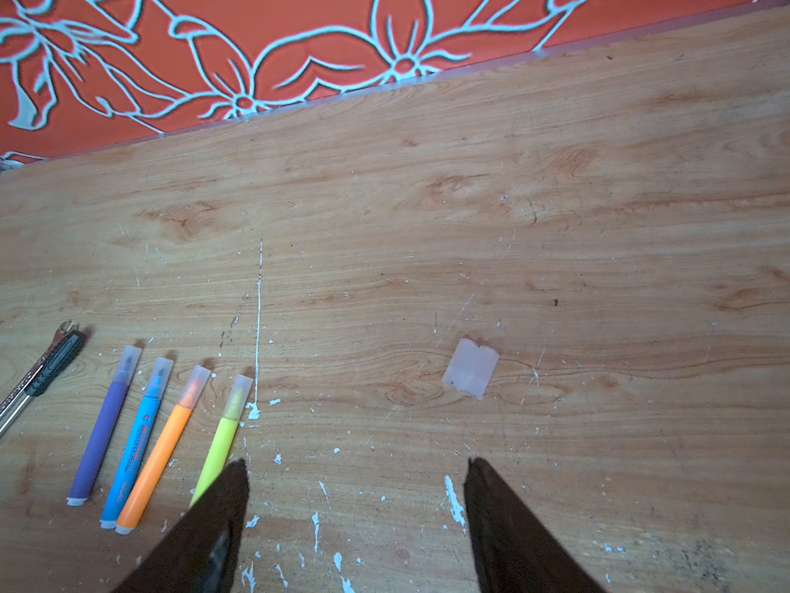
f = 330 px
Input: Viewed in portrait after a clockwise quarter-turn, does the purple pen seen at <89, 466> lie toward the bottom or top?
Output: Top
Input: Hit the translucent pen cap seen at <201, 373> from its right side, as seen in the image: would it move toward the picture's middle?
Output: No
